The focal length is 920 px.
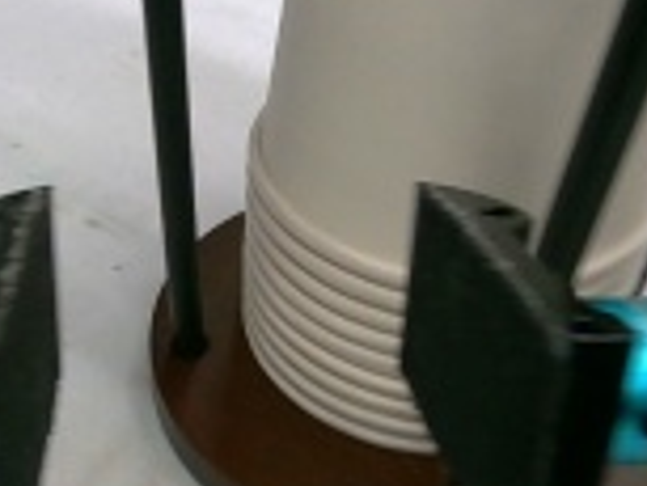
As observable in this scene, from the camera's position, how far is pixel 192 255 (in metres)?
0.176

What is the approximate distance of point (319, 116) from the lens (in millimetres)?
148

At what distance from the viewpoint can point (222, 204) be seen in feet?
0.821

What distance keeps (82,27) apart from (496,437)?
0.893 feet

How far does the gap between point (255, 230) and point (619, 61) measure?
0.264ft

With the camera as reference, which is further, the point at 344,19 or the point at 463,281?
the point at 344,19

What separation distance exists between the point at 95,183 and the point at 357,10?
13.7 cm

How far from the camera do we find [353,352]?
16.5 cm

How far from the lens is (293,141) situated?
156mm

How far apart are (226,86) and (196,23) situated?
0.149 feet

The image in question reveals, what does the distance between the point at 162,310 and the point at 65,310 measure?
30mm

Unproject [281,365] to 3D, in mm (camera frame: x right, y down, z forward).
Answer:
(-9, 24, 181)

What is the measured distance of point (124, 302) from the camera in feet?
0.715

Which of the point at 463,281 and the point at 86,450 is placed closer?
the point at 463,281

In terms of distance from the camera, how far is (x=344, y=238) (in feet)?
0.504

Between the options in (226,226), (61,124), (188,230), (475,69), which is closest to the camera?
(475,69)

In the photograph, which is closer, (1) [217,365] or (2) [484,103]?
(2) [484,103]

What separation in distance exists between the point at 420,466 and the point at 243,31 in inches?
7.79

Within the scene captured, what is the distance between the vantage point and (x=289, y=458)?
6.86 inches

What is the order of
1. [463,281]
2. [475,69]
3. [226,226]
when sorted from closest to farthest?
[463,281] → [475,69] → [226,226]

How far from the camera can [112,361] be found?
0.203 metres

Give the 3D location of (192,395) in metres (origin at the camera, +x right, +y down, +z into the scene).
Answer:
(-0.027, 0.031, 0.183)

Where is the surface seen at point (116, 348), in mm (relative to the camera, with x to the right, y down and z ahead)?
(-48, 24, 206)
